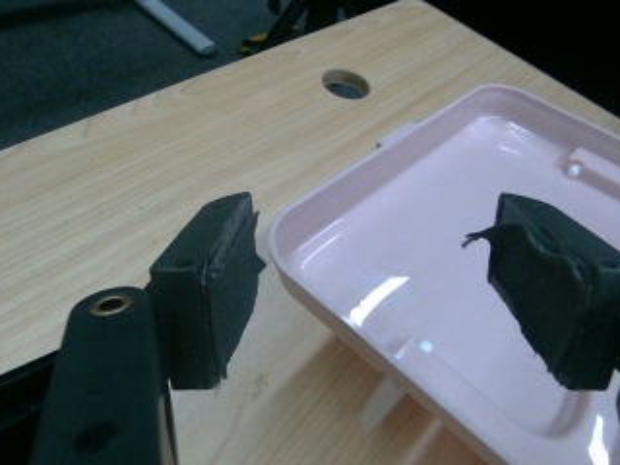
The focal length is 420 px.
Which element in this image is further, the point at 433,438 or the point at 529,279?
the point at 433,438

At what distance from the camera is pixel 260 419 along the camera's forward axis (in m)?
0.227

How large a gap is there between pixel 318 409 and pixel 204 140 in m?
0.222

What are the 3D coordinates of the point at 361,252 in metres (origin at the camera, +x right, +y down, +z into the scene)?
(0.027, 0.010, 0.213)

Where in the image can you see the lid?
[427, 245]

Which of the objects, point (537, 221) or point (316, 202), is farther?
point (316, 202)

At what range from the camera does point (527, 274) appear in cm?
8.6

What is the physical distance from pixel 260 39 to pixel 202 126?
4.476ft

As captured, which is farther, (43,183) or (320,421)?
(43,183)

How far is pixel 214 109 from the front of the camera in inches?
14.48

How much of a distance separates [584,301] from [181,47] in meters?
1.622

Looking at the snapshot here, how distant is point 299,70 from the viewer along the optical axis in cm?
42.2

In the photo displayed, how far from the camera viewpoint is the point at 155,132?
34.0cm

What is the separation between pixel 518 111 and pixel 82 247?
0.973 ft

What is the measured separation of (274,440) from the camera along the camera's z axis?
222 millimetres

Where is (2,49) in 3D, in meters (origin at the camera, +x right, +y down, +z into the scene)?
(-0.915, -0.549, 1.328)

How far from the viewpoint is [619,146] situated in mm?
241

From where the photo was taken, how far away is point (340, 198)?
0.691 feet
